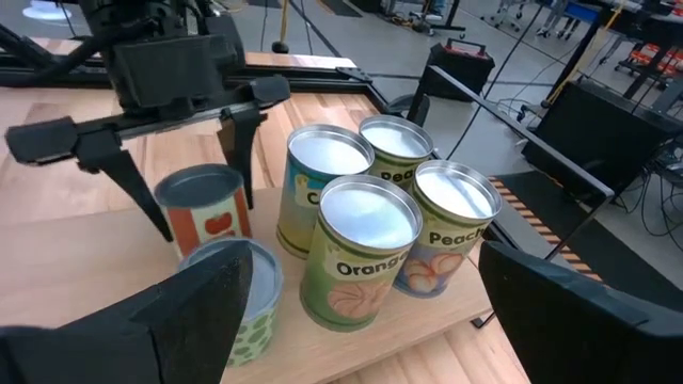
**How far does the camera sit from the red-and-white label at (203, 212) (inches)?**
The red-and-white label at (203, 212) sits about 9.3 inches away.

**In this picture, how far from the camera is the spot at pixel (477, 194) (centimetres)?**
Its depth is about 26.5 centimetres.

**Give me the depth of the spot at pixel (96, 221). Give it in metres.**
I'd say 0.289 metres.

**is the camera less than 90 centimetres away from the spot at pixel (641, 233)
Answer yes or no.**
No

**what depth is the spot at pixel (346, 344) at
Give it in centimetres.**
25.6 centimetres or so.

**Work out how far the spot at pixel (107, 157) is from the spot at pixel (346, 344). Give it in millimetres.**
About 208 millimetres.

